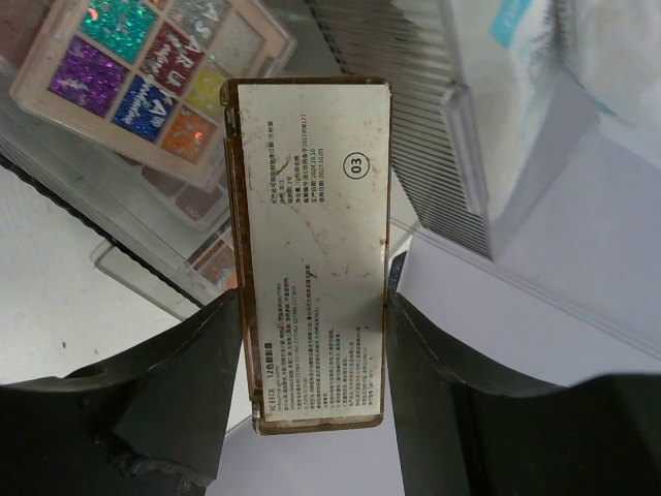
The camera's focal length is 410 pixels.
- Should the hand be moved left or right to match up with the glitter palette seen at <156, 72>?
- left
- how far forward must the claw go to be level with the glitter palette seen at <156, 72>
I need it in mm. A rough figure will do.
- 47mm
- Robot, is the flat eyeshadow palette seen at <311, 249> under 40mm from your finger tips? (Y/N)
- Y
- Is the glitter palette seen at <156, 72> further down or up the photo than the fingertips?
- up
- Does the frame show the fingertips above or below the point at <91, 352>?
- above
